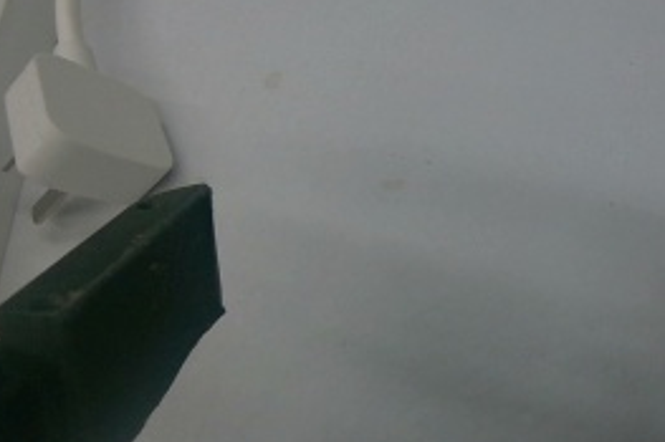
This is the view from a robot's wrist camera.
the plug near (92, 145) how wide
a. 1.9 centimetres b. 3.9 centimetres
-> b. 3.9 centimetres
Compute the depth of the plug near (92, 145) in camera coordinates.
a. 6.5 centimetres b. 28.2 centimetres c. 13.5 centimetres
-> c. 13.5 centimetres
